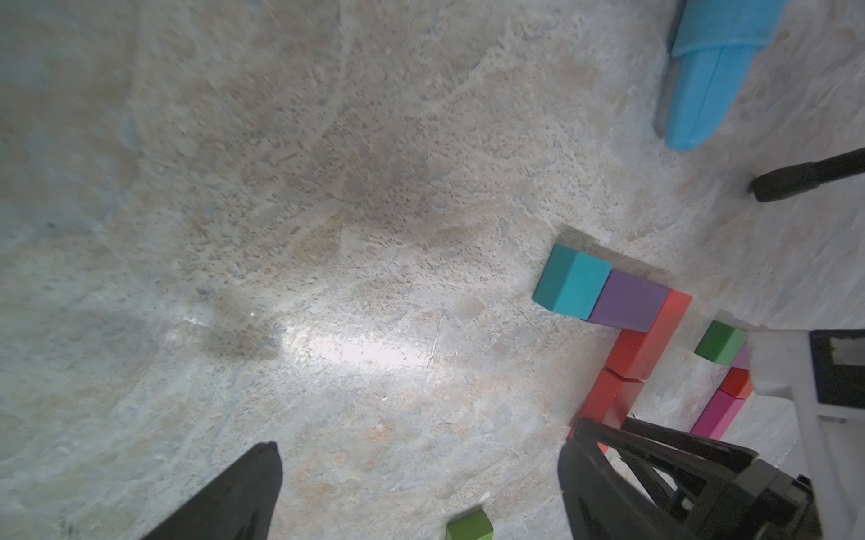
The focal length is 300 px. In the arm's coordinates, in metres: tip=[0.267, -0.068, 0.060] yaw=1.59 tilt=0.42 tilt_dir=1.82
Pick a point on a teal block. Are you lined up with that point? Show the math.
Teal block: at (572, 281)
Where the gripper would land: (379, 363)
Offset right in the picture: about 0.093 m
Offset up in the picture: about 0.028 m
Picture right, in the arm's axes = (cos(yaw), sin(yaw)) = (cos(1.59), sin(1.59)) = (-0.019, 1.000)
Picture up, in the arm's axes = (-sin(yaw), cos(yaw)) = (-1.000, -0.019)
Move = offset right * picture right + offset up * picture up = 0.093 * (-0.019, 1.000) + 0.028 * (-1.000, -0.019) = (-0.030, 0.092) m
New position = tip + move = (0.267, -0.068) + (-0.030, 0.092) = (0.237, 0.024) m
Length of the move = sqrt((-0.030)^2 + 0.092^2) = 0.097 m
Lined up (within 0.02 m)? 0.097 >= 0.02, so no
